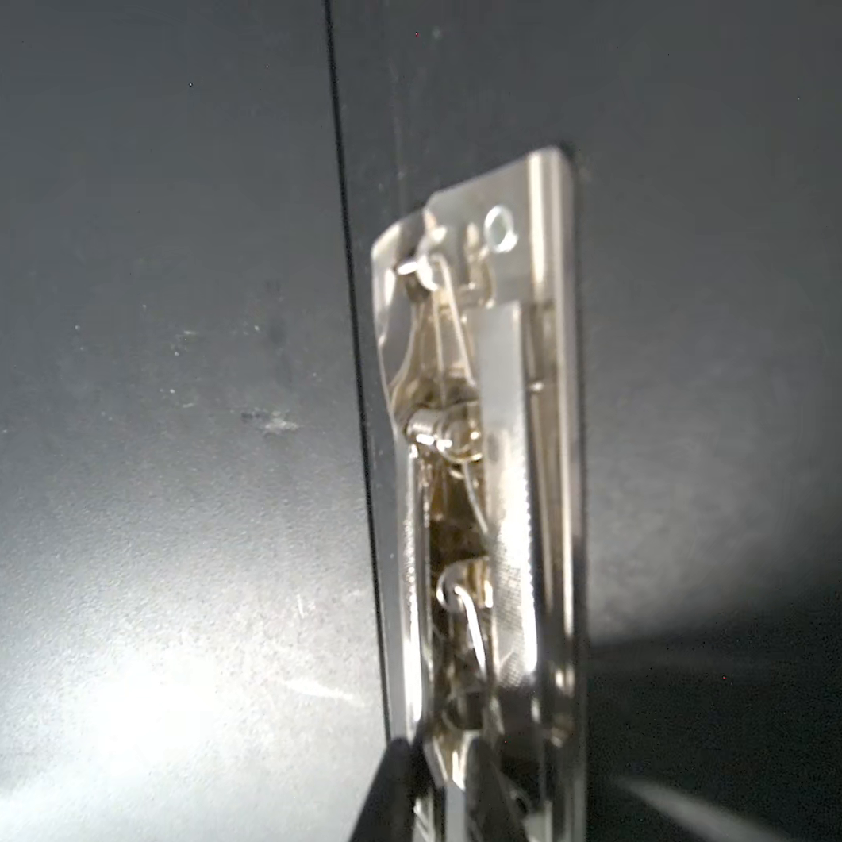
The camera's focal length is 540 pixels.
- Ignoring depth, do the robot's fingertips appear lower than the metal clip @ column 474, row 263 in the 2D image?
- yes
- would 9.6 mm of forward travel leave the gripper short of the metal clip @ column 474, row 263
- yes
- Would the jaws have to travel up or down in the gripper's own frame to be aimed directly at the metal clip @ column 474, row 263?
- up
